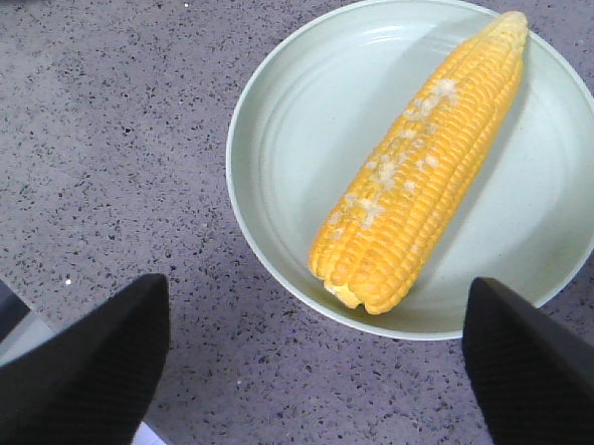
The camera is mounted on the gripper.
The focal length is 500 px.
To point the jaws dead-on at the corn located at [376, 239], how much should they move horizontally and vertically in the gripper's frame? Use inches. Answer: 1.0 in to the right; 1.2 in down
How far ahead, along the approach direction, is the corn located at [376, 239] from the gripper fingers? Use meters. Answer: 0.095 m
